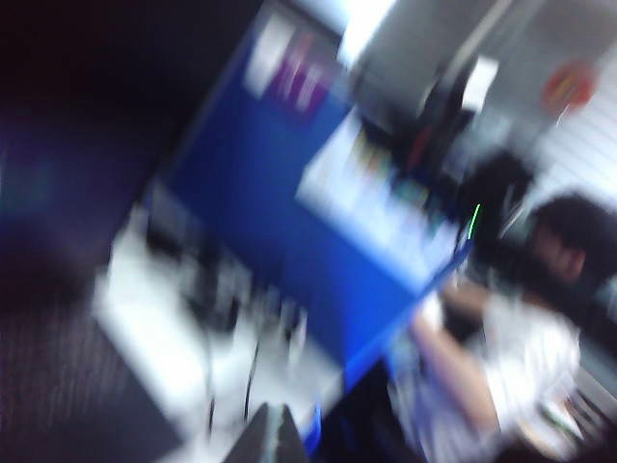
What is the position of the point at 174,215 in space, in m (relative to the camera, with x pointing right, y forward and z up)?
(-0.248, 0.766, 0.030)

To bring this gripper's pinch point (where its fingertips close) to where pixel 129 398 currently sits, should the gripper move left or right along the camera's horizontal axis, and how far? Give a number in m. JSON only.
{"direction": "left", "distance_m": 0.177}

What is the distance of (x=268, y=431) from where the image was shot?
3.42 inches

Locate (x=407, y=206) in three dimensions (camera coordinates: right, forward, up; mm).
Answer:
(139, 669, 40)

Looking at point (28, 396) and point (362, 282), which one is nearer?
point (28, 396)

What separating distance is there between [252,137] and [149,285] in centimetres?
28.1

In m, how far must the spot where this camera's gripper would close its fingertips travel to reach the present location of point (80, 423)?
0.38

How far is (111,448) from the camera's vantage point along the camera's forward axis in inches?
15.43

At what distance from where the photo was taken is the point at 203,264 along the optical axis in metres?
0.73

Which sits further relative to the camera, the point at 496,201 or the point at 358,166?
the point at 358,166

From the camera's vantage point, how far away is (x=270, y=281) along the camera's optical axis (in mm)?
763

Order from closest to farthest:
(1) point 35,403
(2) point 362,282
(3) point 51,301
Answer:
1. (1) point 35,403
2. (3) point 51,301
3. (2) point 362,282

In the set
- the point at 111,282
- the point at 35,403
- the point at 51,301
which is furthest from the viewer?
the point at 111,282

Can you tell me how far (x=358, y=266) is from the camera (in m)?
0.71

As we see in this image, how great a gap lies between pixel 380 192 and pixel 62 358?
46.4 centimetres

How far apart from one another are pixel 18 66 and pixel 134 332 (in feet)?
1.02

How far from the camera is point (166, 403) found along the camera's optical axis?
1.530 feet

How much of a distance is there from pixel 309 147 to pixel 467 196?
1.003 ft

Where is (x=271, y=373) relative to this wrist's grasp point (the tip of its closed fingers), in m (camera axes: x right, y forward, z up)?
(-0.060, 0.575, -0.178)

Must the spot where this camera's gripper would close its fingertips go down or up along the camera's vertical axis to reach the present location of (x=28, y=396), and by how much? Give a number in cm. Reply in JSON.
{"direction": "down", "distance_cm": 10.4}

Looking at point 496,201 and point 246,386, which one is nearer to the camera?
point 496,201

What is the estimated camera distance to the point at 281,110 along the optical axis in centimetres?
69.2

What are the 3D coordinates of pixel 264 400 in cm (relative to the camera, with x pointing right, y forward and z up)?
(-7.4, 62.1, -23.8)

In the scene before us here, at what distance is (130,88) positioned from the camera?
1.779ft

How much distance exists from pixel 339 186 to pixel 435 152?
0.932 ft

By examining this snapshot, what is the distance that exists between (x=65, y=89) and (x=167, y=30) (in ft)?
0.43

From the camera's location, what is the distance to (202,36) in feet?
1.83
